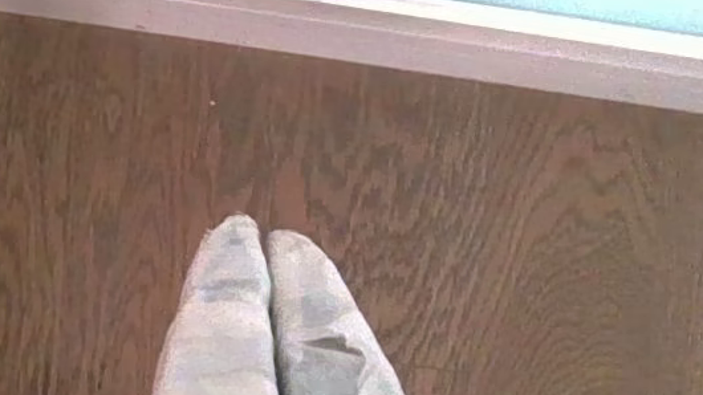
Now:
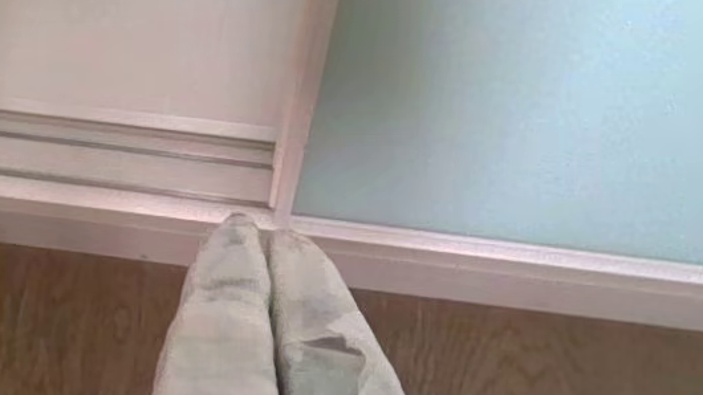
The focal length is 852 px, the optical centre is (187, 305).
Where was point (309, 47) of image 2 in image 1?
out of view
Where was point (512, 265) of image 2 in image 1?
[602, 48]
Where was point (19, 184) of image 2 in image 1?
out of view
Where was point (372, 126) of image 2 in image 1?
out of view
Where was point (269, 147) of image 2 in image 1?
out of view
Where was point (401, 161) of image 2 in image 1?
out of view
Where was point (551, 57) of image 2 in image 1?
out of view
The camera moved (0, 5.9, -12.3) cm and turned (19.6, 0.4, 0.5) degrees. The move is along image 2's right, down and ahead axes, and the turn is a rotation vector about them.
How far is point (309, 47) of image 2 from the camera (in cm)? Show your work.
Same point in image 1: out of view, so can't triangulate
Depth by eye: about 53.6 cm
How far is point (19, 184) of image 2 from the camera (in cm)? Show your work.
Same point in image 1: out of view, so can't triangulate
Depth by eye: about 73.0 cm
